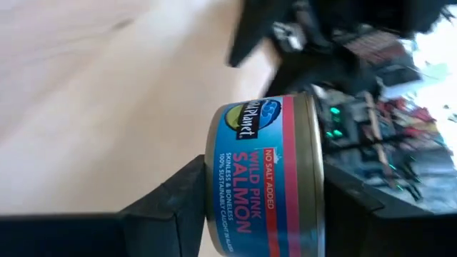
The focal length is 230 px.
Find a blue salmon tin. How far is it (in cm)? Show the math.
Position in the image: (264, 153)
Endpoints: (207, 178), (322, 175)
Apparent span = √((322 - 207)² + (178 - 175)²) = 115 px
Physical span ≈ 4.1 cm
Depth = focal length × physical span / apparent span = 230 × 4.1 / 115 = 8.2 cm
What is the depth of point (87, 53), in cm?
17.0
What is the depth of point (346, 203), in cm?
6.7
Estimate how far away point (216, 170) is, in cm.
8.6
